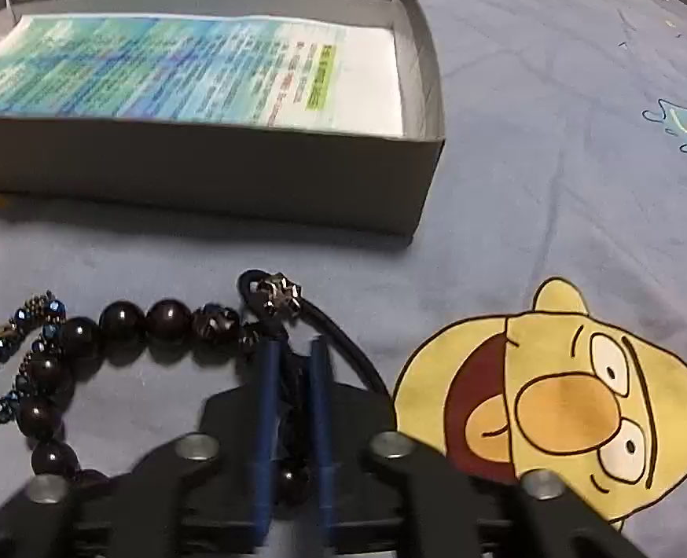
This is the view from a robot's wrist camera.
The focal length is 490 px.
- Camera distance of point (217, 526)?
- 6.4 centimetres
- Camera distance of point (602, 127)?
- 24.0 centimetres
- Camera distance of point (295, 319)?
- 14.2 centimetres
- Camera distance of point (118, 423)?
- 12.9 centimetres
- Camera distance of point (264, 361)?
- 11.0 centimetres
